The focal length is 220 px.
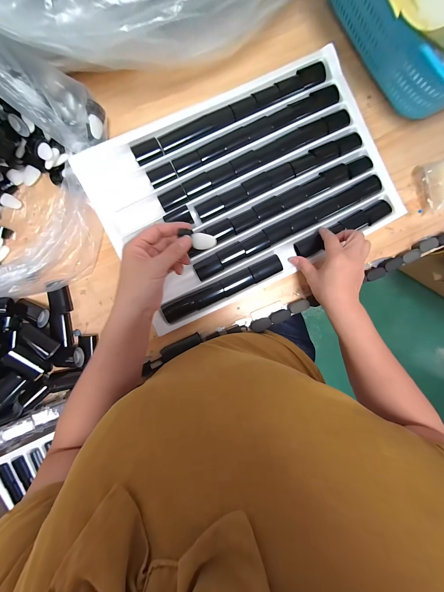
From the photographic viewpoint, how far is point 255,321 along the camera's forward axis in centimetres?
39.9

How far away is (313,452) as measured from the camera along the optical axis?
0.146m

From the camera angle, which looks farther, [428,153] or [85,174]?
[428,153]

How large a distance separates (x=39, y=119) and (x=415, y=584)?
545mm

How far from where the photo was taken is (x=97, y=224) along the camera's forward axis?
377 mm

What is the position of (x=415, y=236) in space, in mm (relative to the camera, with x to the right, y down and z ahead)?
(374, -115, 416)

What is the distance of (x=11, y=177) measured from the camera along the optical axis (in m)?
0.369

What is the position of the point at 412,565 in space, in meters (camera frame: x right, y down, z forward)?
(0.094, 0.134, 0.107)

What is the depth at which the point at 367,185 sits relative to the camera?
40.0 cm

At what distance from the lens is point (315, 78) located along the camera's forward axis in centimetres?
39.4

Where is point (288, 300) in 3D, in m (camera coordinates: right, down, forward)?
(0.127, 0.009, 0.413)

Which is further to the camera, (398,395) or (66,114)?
(66,114)

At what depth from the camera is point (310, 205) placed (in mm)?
389

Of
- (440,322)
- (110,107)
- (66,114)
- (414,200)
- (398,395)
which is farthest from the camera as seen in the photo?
(440,322)

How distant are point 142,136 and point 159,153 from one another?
0.038m

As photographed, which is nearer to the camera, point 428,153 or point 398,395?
point 398,395

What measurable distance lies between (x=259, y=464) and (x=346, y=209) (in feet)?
1.389

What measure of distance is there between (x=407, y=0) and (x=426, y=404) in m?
0.608

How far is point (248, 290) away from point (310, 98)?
369 millimetres

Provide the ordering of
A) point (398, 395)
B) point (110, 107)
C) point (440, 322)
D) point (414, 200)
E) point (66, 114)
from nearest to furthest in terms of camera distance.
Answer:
1. point (398, 395)
2. point (66, 114)
3. point (110, 107)
4. point (414, 200)
5. point (440, 322)

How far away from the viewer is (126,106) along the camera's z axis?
39.5 cm

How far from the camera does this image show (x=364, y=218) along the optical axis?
1.316 ft

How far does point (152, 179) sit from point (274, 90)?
0.272 meters
